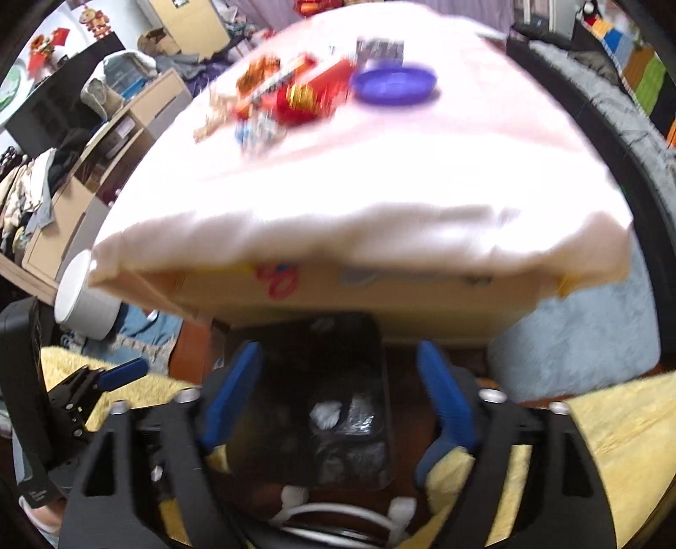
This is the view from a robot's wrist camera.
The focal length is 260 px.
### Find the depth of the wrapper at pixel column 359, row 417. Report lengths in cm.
I'd say 22.8 centimetres.

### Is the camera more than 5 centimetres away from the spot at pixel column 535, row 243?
Yep

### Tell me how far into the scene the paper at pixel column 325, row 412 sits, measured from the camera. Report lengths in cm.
24.0 centimetres, roughly.

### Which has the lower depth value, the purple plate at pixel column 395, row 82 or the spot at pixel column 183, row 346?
Looks like the purple plate at pixel column 395, row 82.

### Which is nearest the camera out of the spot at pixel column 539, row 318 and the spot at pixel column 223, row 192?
The spot at pixel column 223, row 192 is in front.

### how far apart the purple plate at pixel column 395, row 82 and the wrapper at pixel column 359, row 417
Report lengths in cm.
Straight line: 31.8 centimetres.

